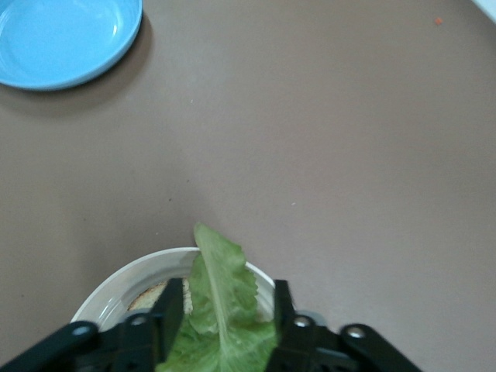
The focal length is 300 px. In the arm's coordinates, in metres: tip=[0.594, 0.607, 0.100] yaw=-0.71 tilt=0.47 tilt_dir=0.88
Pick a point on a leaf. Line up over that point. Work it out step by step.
Leaf: pixel (221, 287)
Where the gripper would land: (236, 296)
Error right in the picture: about -0.012 m
Error up in the picture: about 0.006 m
Picture right, in the arm's axes = (cos(yaw), sin(yaw)) = (cos(-0.71), sin(-0.71)) = (0.758, -0.652)
Picture up, in the arm's axes = (-sin(yaw), cos(yaw)) = (0.652, 0.758)
Move = error right * picture right + error up * picture up = -0.012 * (0.758, -0.652) + 0.006 * (0.652, 0.758) = (-0.005, 0.012) m
New position = tip + move = (0.594, 0.607) + (-0.005, 0.012) = (0.589, 0.619) m
Distance to move = sqrt((-0.005)^2 + 0.012^2) = 0.013 m
Lined up before moving (within 0.02 m)? 0.013 < 0.02, so yes
